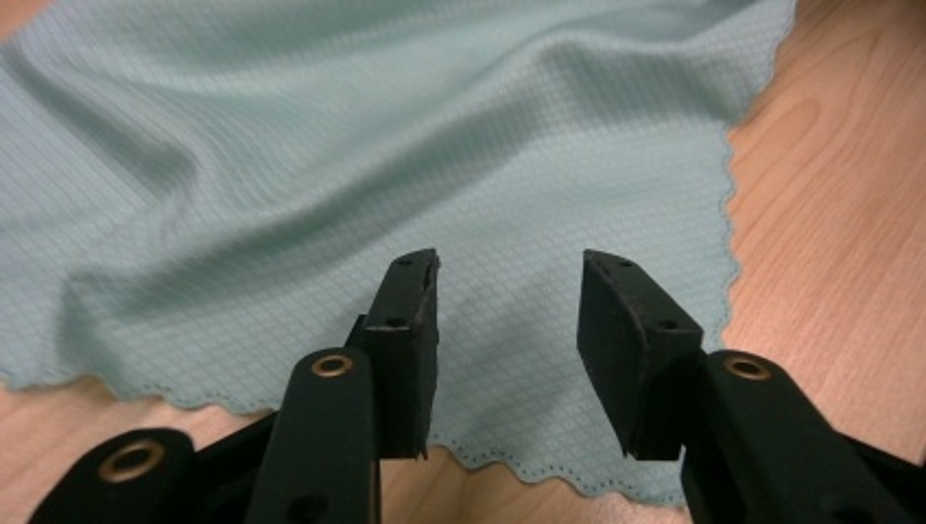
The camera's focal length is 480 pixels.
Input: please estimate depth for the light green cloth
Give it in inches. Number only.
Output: 5.1
